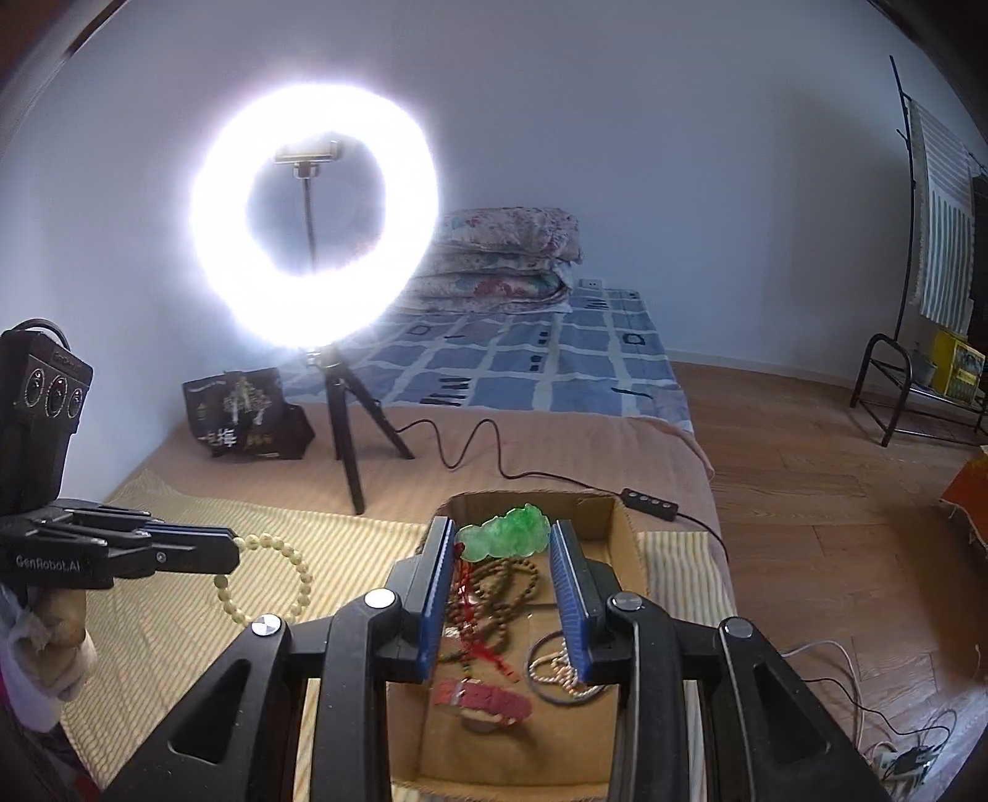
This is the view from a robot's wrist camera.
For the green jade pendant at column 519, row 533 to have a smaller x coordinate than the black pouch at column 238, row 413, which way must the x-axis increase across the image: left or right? left
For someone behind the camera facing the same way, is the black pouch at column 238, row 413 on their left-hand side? yes
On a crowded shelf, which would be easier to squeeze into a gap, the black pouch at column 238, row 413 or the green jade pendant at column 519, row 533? the green jade pendant
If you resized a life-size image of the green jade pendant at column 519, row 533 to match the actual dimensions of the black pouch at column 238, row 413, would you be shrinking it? no
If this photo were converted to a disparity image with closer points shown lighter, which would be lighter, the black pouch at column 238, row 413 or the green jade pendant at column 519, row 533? the green jade pendant
